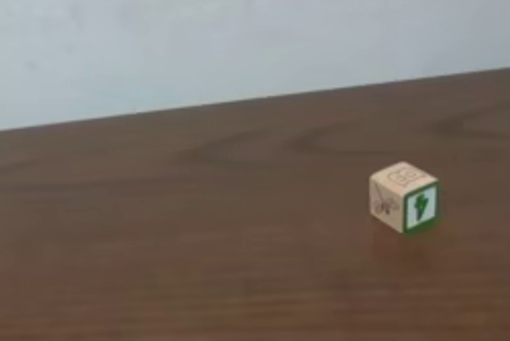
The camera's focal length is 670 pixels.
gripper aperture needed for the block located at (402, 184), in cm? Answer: For the block located at (402, 184), the width is 4.0 centimeters.
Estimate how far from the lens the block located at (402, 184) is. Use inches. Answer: The camera sees the block located at (402, 184) at a depth of 15.7 inches.
